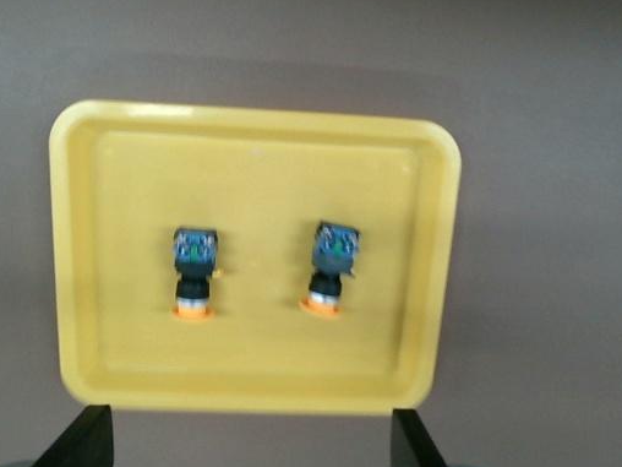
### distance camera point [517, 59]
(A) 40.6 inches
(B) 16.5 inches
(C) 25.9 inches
B

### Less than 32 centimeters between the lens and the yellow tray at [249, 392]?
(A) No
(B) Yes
A

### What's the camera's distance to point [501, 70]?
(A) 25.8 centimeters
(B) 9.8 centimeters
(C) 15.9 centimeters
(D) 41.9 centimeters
D

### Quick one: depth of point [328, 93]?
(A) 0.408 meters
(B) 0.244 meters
A

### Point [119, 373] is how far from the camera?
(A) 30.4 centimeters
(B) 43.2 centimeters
B

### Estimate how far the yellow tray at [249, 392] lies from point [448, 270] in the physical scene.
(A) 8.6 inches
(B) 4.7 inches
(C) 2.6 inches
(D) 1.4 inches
A

